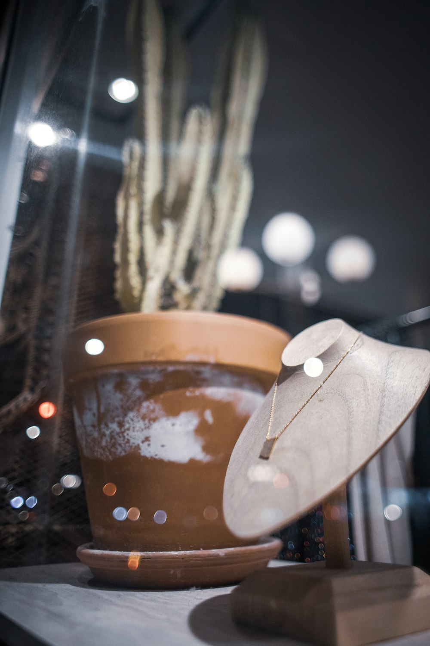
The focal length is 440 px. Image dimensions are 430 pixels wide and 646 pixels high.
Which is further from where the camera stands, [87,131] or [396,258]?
[396,258]

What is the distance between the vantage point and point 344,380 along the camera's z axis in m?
0.43

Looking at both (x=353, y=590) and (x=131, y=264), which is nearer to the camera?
(x=353, y=590)

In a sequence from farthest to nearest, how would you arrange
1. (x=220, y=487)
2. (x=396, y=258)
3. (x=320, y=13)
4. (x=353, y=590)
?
(x=396, y=258) > (x=320, y=13) > (x=220, y=487) > (x=353, y=590)

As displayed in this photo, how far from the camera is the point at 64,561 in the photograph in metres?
0.76

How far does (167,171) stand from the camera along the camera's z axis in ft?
2.96

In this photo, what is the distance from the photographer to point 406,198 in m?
2.17

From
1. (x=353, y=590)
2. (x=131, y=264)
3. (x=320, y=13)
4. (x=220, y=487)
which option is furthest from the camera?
(x=320, y=13)

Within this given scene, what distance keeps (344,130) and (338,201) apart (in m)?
0.50

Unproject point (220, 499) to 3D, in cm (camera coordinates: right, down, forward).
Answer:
(1, 23, 57)

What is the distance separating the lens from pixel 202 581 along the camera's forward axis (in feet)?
1.75

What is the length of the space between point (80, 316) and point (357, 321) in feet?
6.30

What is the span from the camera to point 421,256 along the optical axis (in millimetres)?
2588

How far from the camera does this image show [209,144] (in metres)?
0.86

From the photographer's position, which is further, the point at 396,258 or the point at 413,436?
the point at 396,258

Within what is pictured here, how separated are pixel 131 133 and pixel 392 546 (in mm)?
1229

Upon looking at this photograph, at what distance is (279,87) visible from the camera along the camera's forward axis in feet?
4.88

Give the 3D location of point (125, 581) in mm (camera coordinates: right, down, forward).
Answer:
(-109, 315, 533)

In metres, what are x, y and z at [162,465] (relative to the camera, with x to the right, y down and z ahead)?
(-0.07, 0.18, 0.55)

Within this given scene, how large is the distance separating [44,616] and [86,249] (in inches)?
30.9

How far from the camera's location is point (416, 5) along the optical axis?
113 cm

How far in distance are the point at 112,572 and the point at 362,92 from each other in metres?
1.61

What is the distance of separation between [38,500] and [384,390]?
66 cm
